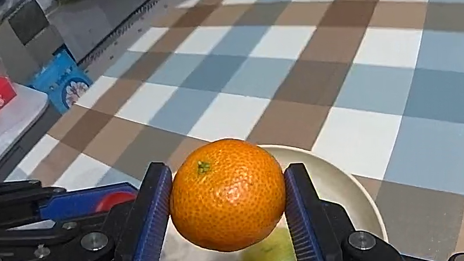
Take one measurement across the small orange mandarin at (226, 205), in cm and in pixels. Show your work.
Physical size: about 3.9 cm
Edges: (217, 251), (240, 140)
Apparent size = sqrt((240 - 217)^2 + (251 - 140)^2) = 113 px
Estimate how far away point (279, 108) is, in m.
0.343
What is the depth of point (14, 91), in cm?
90.7
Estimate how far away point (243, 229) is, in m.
0.109
